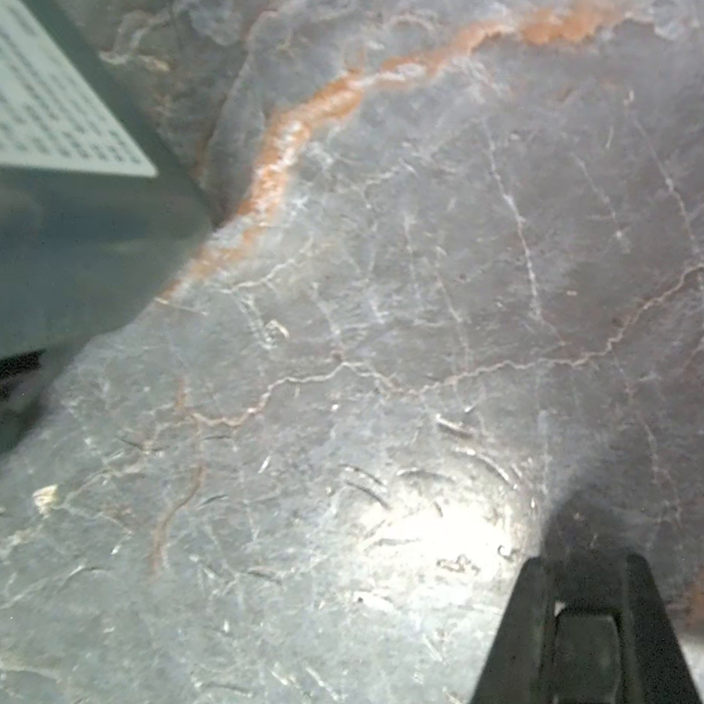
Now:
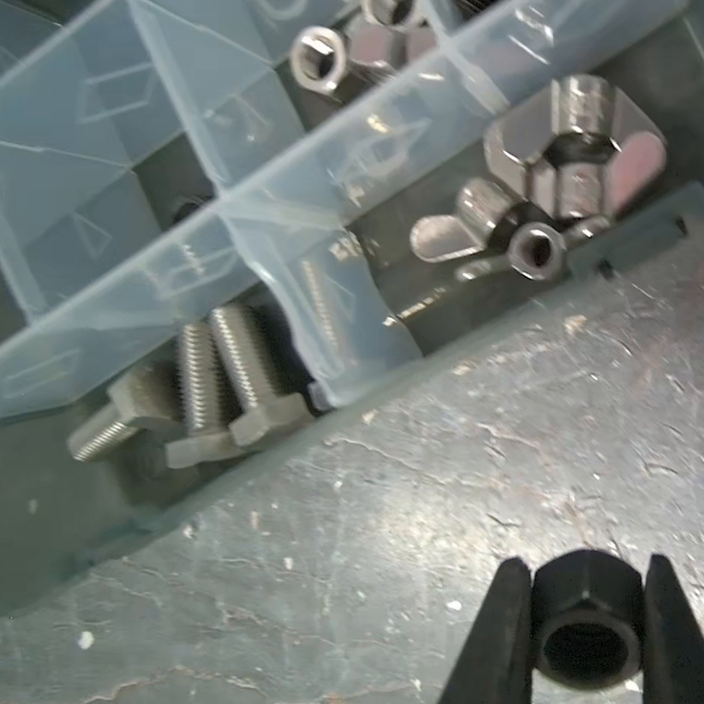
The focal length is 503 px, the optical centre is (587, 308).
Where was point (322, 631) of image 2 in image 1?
out of view
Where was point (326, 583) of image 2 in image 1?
out of view
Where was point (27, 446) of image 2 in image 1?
out of view
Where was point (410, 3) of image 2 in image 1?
out of view
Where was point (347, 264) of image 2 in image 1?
out of view
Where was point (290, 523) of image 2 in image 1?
out of view
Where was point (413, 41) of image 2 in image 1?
out of view
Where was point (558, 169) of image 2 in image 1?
out of view
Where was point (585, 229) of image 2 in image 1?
out of view
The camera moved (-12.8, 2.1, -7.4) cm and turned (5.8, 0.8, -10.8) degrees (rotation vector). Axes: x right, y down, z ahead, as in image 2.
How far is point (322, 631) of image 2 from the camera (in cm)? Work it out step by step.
Same point in image 1: out of view, so can't triangulate
Depth: about 20.2 cm
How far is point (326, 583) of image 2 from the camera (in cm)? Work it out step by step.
Same point in image 1: out of view, so can't triangulate
Depth: about 20.1 cm
